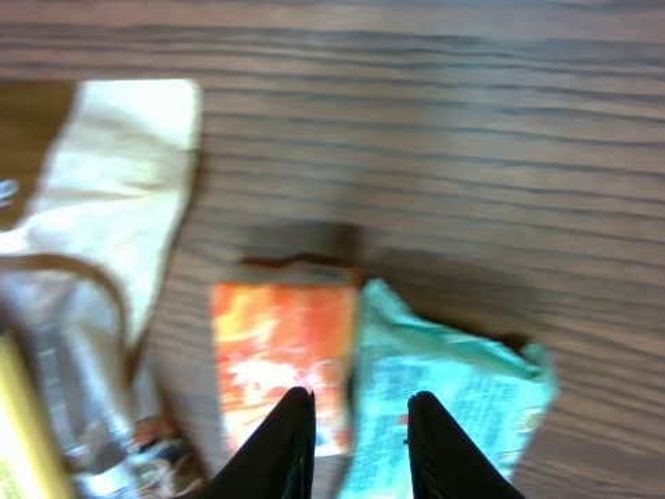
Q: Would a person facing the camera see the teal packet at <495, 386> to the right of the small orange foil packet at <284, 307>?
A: no
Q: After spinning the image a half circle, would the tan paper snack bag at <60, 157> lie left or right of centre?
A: right
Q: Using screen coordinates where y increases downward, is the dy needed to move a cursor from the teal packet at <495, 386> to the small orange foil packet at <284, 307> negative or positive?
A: negative
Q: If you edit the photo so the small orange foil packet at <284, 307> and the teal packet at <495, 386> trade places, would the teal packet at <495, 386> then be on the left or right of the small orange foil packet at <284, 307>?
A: left
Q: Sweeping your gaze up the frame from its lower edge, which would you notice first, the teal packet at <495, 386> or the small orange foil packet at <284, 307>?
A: the teal packet
